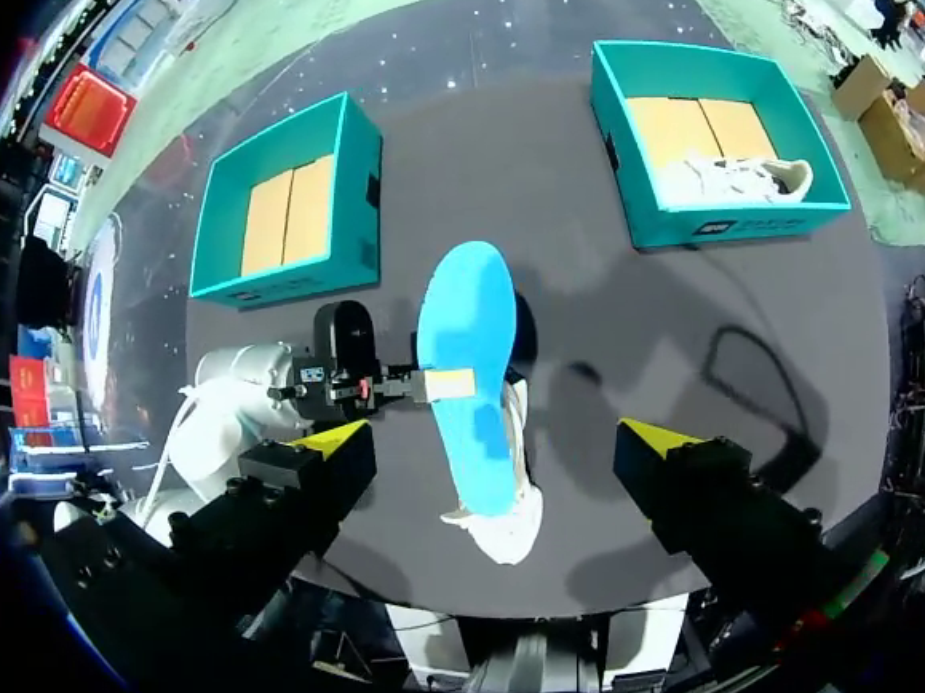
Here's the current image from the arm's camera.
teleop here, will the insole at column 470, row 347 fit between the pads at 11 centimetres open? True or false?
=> True
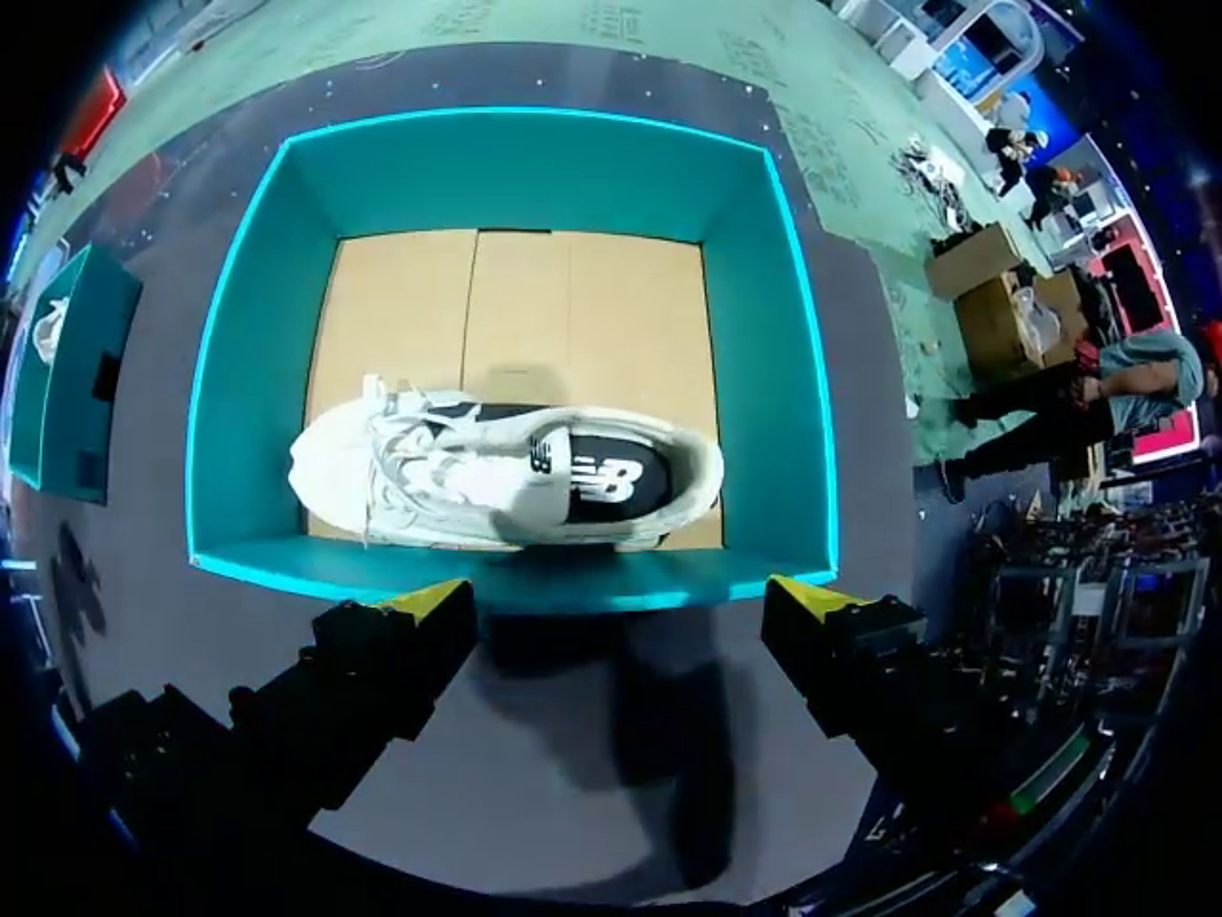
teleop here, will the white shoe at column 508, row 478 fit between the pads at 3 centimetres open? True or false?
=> False
